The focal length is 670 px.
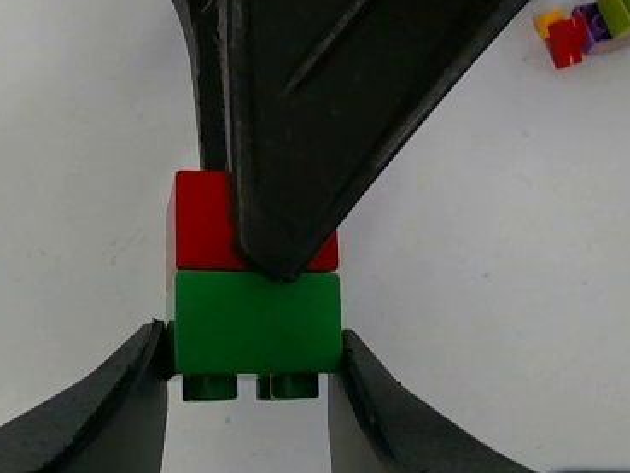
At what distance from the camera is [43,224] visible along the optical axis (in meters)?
0.368

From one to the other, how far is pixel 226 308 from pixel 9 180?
0.295 meters

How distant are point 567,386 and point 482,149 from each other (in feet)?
0.527

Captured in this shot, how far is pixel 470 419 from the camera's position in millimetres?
396

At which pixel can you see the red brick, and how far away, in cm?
(198,222), 12.5 cm

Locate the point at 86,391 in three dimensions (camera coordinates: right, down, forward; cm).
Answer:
(-3.6, 2.4, 10.1)

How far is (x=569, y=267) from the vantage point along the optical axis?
1.447 feet

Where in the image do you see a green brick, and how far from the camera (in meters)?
[258,325], 0.126 meters

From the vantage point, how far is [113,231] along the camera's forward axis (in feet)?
1.235

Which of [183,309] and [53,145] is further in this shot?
[53,145]

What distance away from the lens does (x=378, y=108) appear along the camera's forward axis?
5.11 inches

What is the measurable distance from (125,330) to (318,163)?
267 mm

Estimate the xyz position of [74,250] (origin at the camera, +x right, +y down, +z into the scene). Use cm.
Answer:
(-13.5, 0.8, 36.8)

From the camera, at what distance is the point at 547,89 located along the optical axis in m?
0.477

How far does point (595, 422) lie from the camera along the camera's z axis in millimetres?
415

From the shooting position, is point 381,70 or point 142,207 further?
point 142,207

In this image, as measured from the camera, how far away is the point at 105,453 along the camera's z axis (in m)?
0.085

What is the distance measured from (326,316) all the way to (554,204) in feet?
1.182

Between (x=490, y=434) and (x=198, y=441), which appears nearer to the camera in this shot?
(x=198, y=441)
